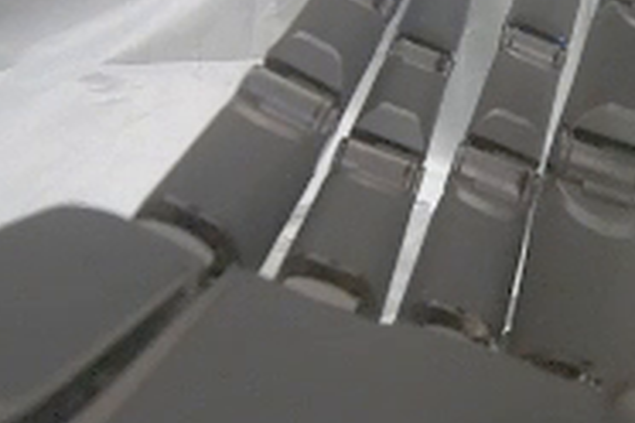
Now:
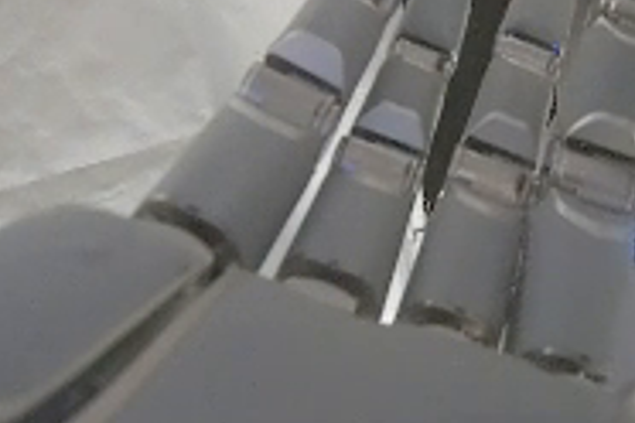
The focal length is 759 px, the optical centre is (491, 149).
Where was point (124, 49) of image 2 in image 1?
out of view
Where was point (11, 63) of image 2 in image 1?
out of view
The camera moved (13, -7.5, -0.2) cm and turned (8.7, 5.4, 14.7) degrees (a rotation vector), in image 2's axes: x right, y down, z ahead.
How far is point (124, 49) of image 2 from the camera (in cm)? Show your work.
Same point in image 1: out of view, so can't triangulate
Depth by eye ≈ 64.5 cm
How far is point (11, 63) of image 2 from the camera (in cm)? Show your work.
Same point in image 1: out of view, so can't triangulate
Depth by eye ≈ 56.7 cm
